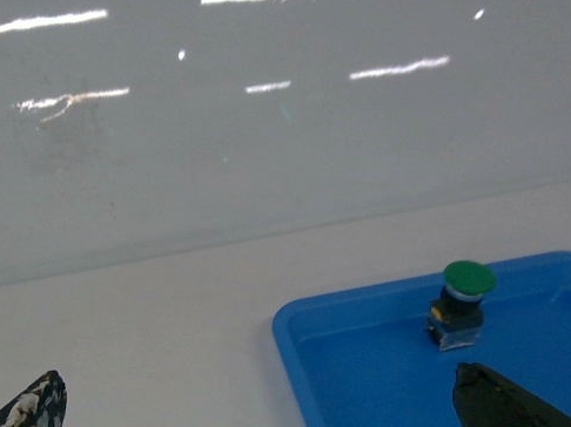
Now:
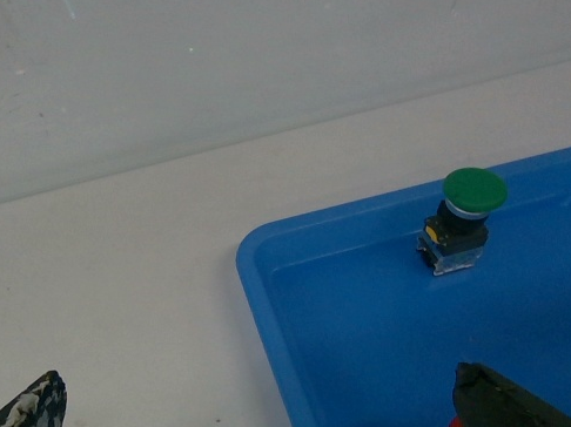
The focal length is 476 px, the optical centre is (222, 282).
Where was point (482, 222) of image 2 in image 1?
[477, 304]
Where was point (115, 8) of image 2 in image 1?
[182, 127]
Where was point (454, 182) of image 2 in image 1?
[452, 270]
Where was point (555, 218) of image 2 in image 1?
[543, 309]
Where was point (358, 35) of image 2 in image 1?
[374, 155]
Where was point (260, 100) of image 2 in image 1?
[291, 201]
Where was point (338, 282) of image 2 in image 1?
[358, 351]
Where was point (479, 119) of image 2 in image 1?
[477, 226]
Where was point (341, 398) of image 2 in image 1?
out of view
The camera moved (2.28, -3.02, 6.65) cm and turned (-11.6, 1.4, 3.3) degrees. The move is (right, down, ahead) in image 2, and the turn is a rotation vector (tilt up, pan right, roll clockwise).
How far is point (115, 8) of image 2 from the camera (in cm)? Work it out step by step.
Same point in image 1: (182, 127)
Lens distortion: small
Without the rotation = (182, 127) rotated by (11.6, -1.4, -3.3) degrees = (153, 14)
Parallax in x = 153 - 115 = 38 px
Pixels from centre = 153 - 222 = -69 px
Depth = (focal length * move right - pixels from centre * move ahead) / parallax = (476 * 2.28 - (-69) * 6.65) / 38 = (1085.28 - (-458.85)) / 38 = 1544.13 / 38 = 40.6 cm
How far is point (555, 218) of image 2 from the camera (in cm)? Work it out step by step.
Same point in image 1: (543, 309)
Lens distortion: small
Without the rotation = (543, 309) rotated by (11.6, -1.4, -3.3) degrees = (529, 194)
Parallax in x = 529 - 555 = -26 px
Pixels from centre = 529 - 222 = 307 px
Depth = (focal length * move right - pixels from centre * move ahead) / parallax = (476 * 2.28 - 307 * 6.65) / (-26) = (1085.28 - 2041.55) / (-26) = -956.27 / (-26) = 36.8 cm
